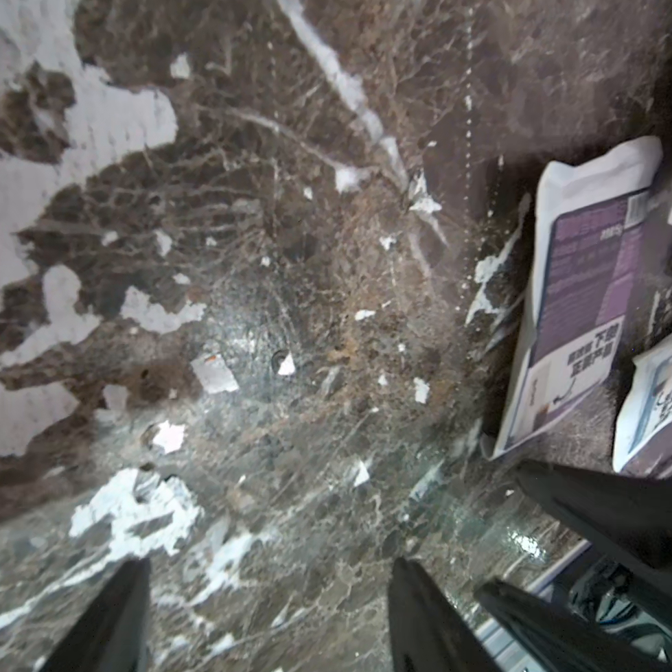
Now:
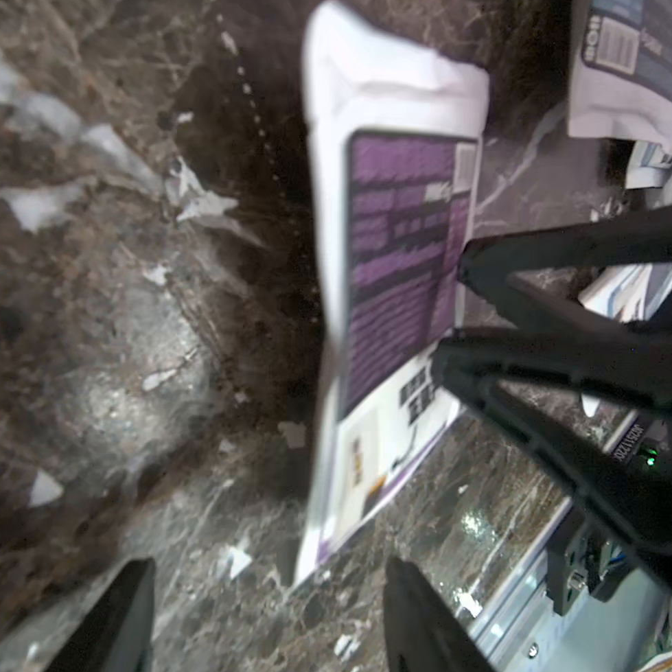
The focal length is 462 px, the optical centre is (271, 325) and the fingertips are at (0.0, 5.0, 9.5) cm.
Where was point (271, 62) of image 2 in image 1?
[486, 120]
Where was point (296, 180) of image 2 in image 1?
[477, 204]
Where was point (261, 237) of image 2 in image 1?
[446, 237]
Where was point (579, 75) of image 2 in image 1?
out of view
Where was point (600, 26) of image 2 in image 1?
out of view
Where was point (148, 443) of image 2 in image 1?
[344, 357]
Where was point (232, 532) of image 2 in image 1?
[365, 450]
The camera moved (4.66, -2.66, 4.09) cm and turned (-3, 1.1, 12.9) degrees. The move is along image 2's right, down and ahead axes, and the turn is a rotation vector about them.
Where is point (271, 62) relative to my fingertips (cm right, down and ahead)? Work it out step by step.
Same point in image 1: (486, 120)
Lens distortion: small
Corrected for the turn = (486, 120) rotated by (3, -1.1, -12.9) degrees = (426, 49)
Parallax in x = 426 − 271 = 155 px
Pixels from centre = 426 − 271 = 155 px
Depth = (focal length × move right − pixels from centre × move ahead) / parallax = (462 × 4.66 − 155 × 4.09) / 155 = (2152.92 − 633.95) / 155 = 1518.97 / 155 = 9.8 cm
Right of the camera ≈ 0.0 cm
Down from the camera ≈ -5.3 cm
From the fingertips = (right, down, depth) − fingertips = (0.0, -5.3, 9.8) − (0.0, 5.0, 9.5) = (0.0, -10.3, 0.3) cm
Is that point where the fingertips would close? no
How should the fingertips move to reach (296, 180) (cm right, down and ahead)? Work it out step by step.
Same point in image 1: (477, 204)
Lens distortion: small
Corrected for the turn = (477, 204) rotated by (3, -1.1, -12.9) degrees = (435, 136)
Parallax in x = 435 − 296 = 139 px
Pixels from centre = 435 − 271 = 164 px
Depth = (focal length × move right − pixels from centre × move ahead) / parallax = (462 × 4.66 − 164 × 4.09) / 139 = (2152.92 − 670.76) / 139 = 1482.16 / 139 = 10.7 cm
Right of the camera ≈ 0.6 cm
Down from the camera ≈ -3.1 cm
From the fingertips = (right, down, depth) − fingertips = (0.6, -3.1, 10.7) − (0.0, 5.0, 9.5) = (0.6, -8.1, 1.2) cm
Is that point where the fingertips would close? no
